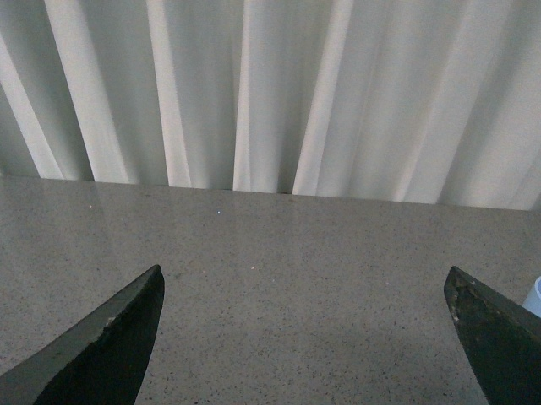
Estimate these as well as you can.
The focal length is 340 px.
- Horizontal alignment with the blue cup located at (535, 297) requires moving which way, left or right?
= right
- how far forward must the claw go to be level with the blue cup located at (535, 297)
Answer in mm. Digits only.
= 166
